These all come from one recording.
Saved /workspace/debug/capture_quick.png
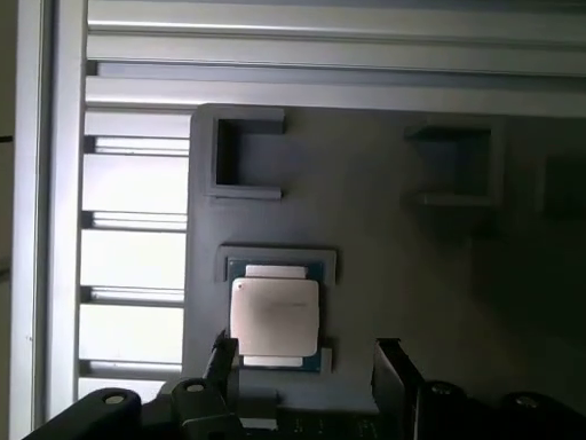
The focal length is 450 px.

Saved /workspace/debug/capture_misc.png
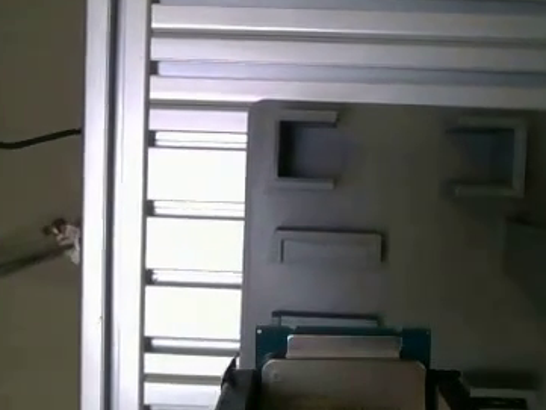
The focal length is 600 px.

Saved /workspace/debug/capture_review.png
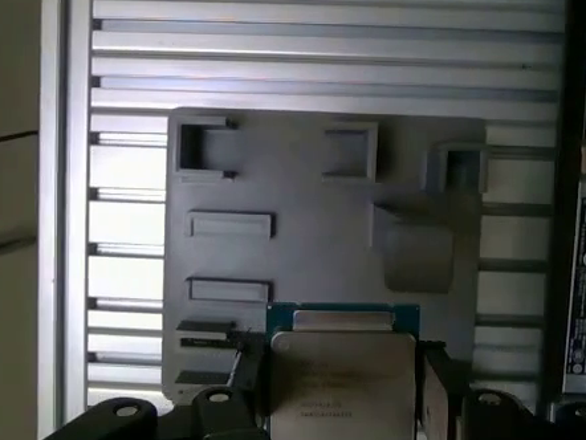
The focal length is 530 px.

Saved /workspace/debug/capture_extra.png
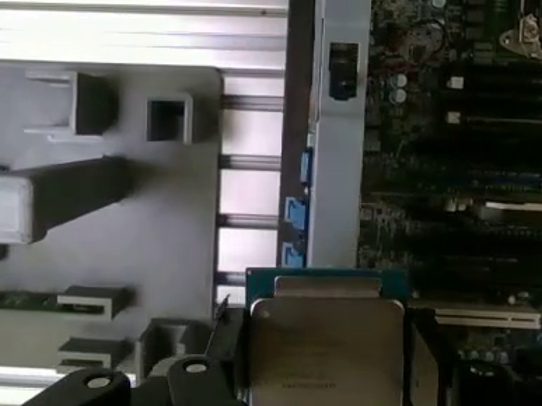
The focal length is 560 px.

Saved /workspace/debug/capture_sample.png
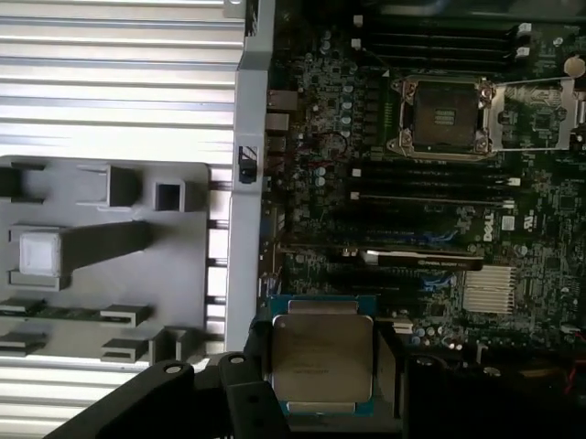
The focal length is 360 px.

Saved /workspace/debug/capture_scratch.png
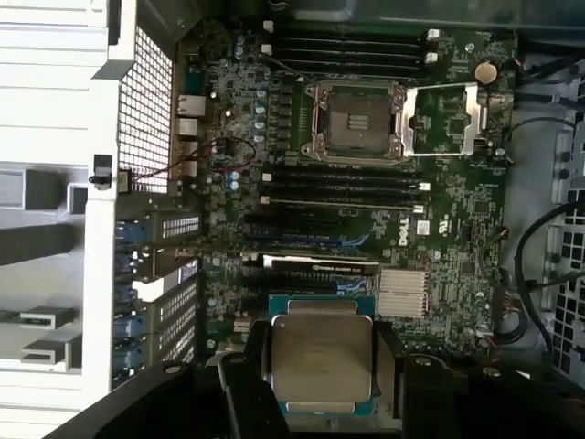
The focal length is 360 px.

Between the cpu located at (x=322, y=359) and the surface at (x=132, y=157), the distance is 173 millimeters.
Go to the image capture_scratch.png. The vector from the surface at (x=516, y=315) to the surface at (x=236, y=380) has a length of 341 millimeters.
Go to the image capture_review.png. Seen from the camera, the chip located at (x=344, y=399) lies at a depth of 156 millimeters.
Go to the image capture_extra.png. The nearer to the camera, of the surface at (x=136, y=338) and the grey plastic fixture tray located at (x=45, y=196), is the grey plastic fixture tray located at (x=45, y=196).
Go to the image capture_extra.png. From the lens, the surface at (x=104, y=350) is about 366 millimeters away.
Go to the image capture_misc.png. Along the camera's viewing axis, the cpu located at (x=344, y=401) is 152 millimeters out.
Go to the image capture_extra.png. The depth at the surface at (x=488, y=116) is 329 millimeters.
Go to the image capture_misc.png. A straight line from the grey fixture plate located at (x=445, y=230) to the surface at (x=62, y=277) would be 998 millimeters long.
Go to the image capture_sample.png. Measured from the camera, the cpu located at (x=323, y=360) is 154 millimeters away.
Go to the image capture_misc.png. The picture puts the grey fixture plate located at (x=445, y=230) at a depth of 329 millimeters.
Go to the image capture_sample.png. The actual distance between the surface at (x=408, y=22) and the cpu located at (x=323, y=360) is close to 315 millimeters.
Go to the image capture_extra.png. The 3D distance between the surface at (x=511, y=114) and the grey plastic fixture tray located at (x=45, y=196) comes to 265 millimeters.
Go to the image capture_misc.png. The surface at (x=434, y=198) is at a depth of 328 millimeters.
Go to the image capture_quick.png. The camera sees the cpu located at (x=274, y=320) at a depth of 216 millimeters.
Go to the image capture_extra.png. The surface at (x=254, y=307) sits 157 millimeters from the camera.
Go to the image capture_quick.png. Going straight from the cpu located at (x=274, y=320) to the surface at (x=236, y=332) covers 19 millimeters.
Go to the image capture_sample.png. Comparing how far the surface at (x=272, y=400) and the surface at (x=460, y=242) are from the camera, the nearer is the surface at (x=272, y=400).
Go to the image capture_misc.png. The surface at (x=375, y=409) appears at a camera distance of 151 millimeters.
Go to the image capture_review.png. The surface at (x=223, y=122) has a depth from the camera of 322 millimeters.
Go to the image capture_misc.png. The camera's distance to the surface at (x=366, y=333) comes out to 168 millimeters.
